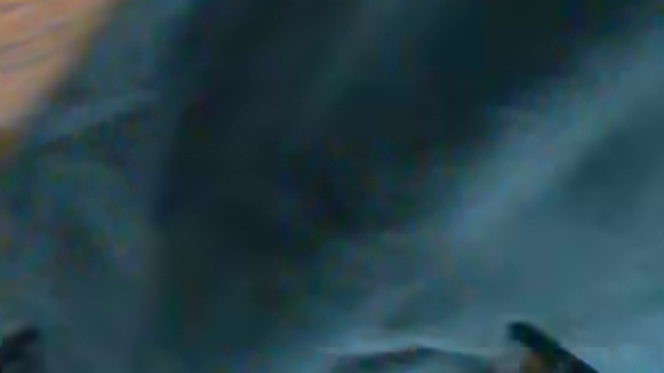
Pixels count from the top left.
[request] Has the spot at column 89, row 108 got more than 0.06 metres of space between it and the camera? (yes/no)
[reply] Yes
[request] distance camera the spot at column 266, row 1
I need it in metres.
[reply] 0.128 metres
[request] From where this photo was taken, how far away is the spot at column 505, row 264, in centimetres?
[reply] 13.8 centimetres
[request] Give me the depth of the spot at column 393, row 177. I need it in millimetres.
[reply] 132 millimetres
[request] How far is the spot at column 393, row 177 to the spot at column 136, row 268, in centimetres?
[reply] 5.3 centimetres
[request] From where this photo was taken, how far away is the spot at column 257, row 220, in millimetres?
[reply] 136 millimetres
